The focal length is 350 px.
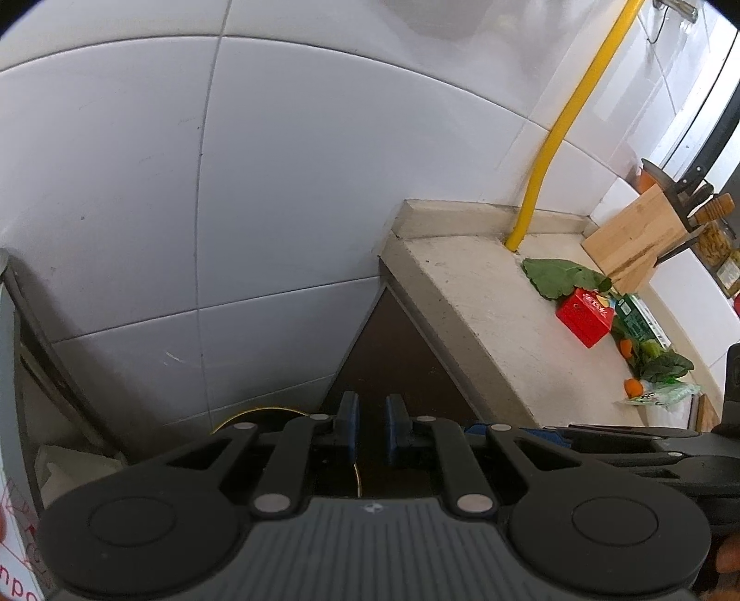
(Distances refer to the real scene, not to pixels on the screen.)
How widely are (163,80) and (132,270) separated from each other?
15.2 cm

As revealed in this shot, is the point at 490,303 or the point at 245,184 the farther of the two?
the point at 490,303

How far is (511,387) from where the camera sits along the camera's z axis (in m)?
0.279

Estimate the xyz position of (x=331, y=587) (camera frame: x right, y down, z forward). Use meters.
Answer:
(-0.006, 0.037, 0.037)

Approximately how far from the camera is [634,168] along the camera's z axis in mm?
571

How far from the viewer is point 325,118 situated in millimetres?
217

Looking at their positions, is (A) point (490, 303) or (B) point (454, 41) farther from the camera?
(A) point (490, 303)

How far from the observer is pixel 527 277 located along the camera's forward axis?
413 millimetres

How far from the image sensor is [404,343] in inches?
16.46

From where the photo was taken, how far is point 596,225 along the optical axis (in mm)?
643

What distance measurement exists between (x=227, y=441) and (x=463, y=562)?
0.073m

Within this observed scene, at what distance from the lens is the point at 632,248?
1.641ft

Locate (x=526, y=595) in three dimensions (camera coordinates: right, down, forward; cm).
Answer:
(2.2, 4.0, 3.4)

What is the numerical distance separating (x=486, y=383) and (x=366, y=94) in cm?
26.4

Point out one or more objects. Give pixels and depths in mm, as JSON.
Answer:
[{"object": "box", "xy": [585, 317], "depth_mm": 357}, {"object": "wall tiles", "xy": [278, 185], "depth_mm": 246}, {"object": "table", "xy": [486, 324], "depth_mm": 318}, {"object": "pipe", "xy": [574, 116], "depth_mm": 318}, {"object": "leaf", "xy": [558, 276], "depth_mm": 402}]

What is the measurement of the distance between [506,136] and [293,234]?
25.5cm

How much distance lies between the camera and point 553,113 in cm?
32.4

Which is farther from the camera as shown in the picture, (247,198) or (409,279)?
(409,279)
